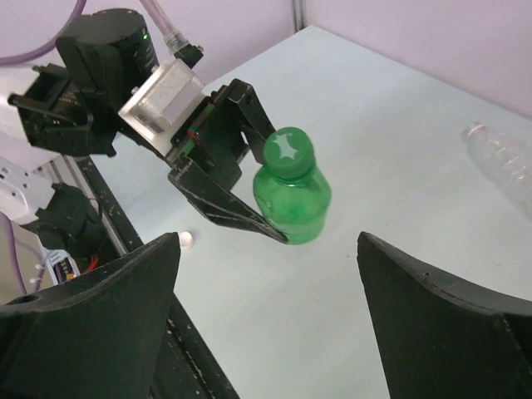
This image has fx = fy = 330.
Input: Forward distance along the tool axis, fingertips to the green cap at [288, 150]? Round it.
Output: 6 cm
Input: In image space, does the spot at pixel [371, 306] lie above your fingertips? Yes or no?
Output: no
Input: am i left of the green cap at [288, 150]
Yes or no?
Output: yes
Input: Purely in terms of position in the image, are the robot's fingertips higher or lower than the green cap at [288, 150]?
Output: lower
